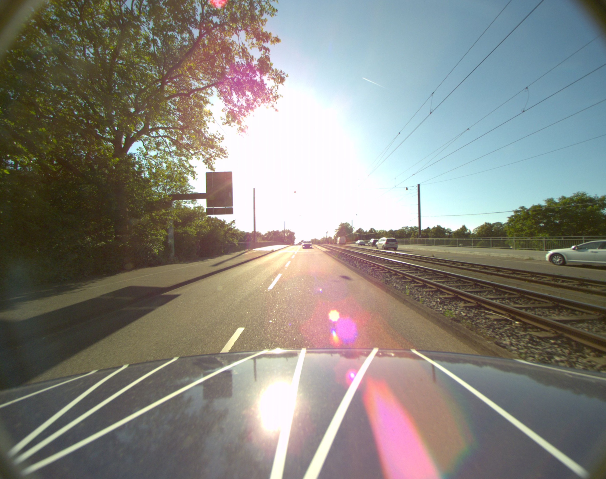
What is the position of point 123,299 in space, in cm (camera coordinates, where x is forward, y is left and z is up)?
(600, 510, -164)

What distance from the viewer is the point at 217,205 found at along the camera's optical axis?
15019 millimetres

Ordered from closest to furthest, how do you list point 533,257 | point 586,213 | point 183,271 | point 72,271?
point 72,271
point 183,271
point 533,257
point 586,213

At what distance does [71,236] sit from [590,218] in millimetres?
37215

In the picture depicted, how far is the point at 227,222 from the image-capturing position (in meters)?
22.7

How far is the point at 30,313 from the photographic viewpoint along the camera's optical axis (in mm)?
4831

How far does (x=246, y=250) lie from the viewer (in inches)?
1183

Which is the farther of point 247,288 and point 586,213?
point 586,213

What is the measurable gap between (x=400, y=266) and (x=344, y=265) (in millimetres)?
2987

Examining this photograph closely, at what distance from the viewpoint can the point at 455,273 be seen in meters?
8.19

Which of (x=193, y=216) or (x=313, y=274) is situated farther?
(x=193, y=216)

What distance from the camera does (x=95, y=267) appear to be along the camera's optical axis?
8986 mm

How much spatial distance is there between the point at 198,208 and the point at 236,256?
6.23 meters

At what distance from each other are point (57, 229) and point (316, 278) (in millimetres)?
10242

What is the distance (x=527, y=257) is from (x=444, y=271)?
12472 mm

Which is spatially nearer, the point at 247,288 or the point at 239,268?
the point at 247,288

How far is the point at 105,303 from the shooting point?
5623 millimetres

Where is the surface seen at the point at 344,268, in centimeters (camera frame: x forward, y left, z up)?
(1132, -215, -143)

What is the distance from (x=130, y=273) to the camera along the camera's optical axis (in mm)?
9985

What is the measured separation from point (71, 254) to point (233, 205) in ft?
28.2

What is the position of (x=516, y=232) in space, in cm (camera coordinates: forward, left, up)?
(2510, -2507, 112)

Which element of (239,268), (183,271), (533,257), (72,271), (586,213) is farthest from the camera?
(586,213)

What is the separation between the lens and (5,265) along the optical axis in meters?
6.31
